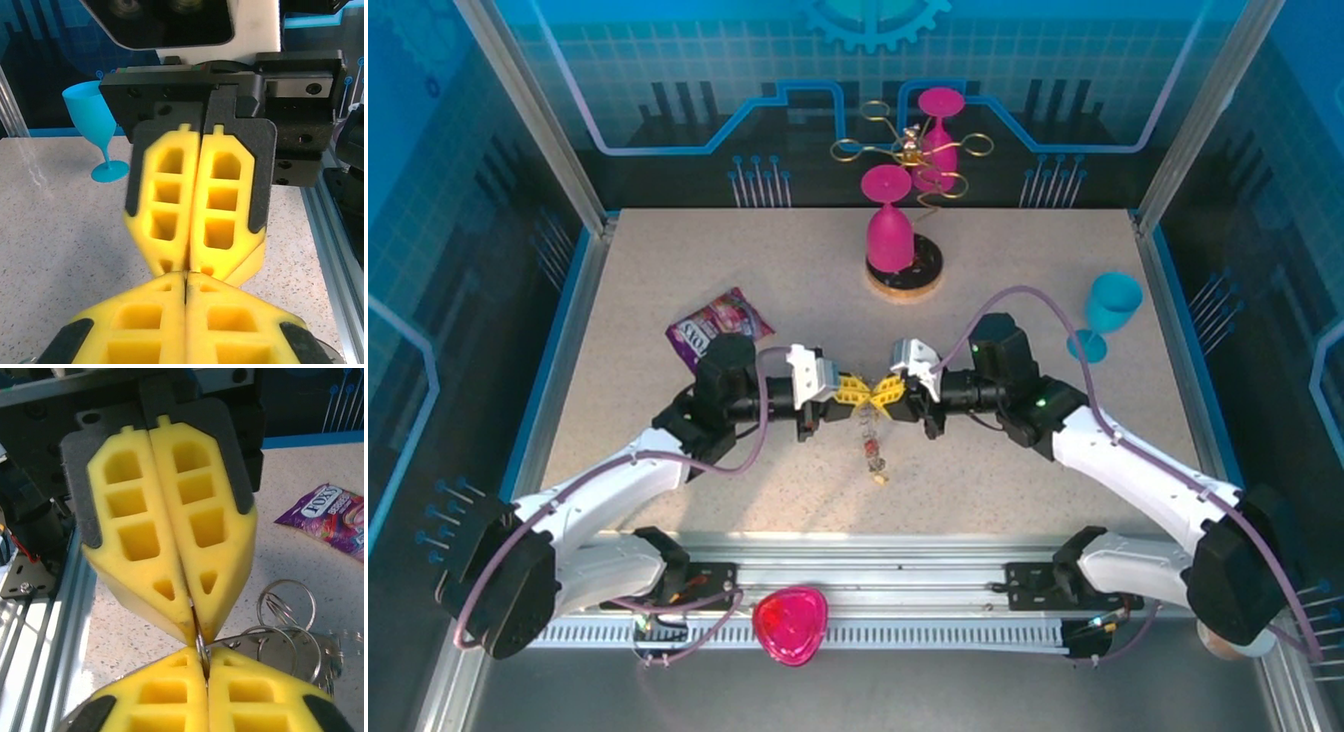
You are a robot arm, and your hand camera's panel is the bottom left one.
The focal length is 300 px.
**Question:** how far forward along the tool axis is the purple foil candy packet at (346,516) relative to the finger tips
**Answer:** Around 34.4 cm to go.

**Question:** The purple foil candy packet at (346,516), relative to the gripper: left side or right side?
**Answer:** It's right for the purple foil candy packet at (346,516).

